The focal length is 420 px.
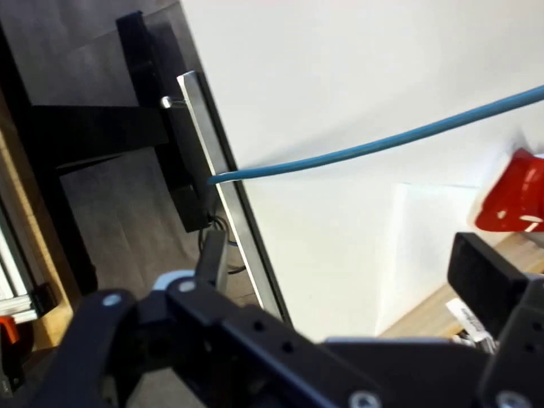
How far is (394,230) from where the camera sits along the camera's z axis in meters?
0.38

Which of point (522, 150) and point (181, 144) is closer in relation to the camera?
point (522, 150)

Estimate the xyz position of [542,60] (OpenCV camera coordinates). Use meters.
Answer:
(0.210, -0.112, 0.331)

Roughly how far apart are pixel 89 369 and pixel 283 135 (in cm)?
31.0

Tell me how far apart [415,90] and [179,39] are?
42.52 inches

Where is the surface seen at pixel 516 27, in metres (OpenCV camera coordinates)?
(0.189, -0.137, 0.329)

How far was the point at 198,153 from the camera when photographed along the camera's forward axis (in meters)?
1.28

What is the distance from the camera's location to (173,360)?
0.12 m

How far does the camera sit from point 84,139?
0.76 m

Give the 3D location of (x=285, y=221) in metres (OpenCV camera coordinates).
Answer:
(0.012, 0.017, 0.396)

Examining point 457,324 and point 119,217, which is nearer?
point 457,324

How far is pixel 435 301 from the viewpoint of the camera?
0.38 m

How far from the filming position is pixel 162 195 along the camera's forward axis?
55.03 inches

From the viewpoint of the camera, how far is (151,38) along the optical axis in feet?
4.18

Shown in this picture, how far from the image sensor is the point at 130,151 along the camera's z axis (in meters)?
0.93

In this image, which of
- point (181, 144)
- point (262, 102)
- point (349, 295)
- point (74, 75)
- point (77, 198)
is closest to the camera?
point (262, 102)

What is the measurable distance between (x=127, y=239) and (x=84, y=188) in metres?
0.23

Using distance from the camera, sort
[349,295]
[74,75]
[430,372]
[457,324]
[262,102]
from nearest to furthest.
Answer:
[430,372], [457,324], [262,102], [349,295], [74,75]

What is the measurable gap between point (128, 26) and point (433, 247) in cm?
112.8

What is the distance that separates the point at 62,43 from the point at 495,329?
1.52 meters

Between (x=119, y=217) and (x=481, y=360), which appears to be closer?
(x=481, y=360)

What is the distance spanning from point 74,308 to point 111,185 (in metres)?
0.90

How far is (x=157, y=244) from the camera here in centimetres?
144.6
